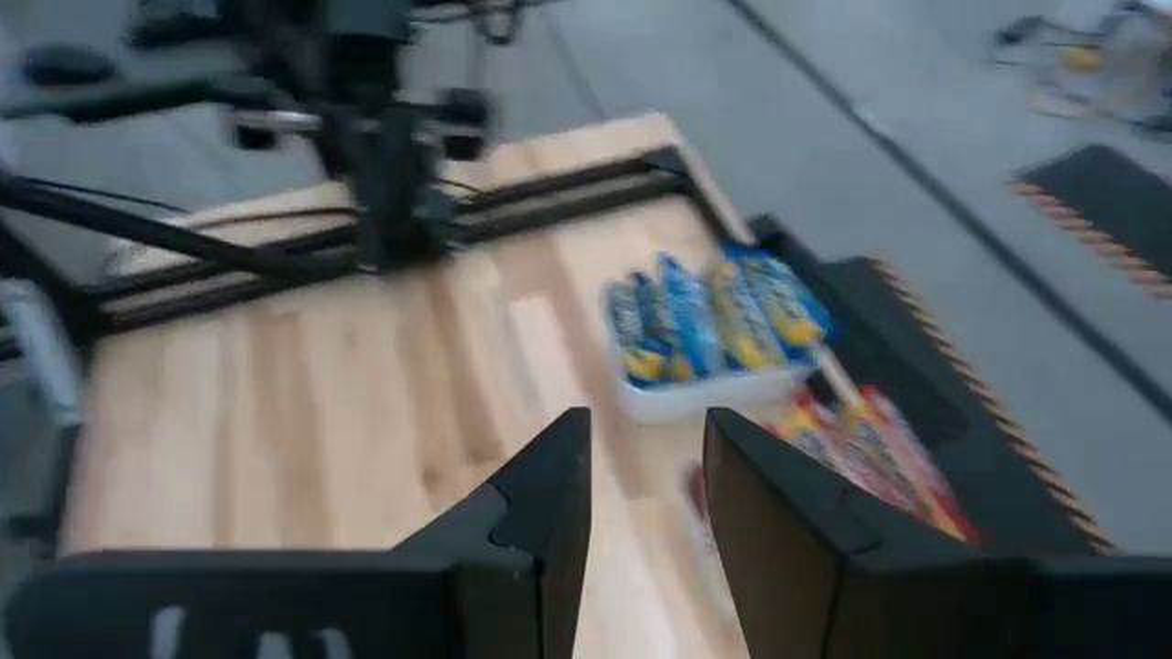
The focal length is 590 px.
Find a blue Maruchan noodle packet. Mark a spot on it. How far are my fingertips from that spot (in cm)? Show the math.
Where the fingertips would meet: pixel (648, 432), depth ~ 10.9 cm
Blue Maruchan noodle packet: pixel (685, 291), depth ~ 56.0 cm
Forward = object depth - fingertip depth = 56.0 - 10.9 = 45.1 cm
Right of the fingertips ~ 7.9 cm
Down from the fingertips ~ -5.6 cm
Total distance = sqrt(forward**2 + right**2 + down**2) = sqrt(45.1**2 + 7.9**2 + (-5.6)**2) = 46.1 cm
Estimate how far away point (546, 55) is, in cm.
245.4
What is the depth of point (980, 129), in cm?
218.8
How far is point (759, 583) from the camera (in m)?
0.078
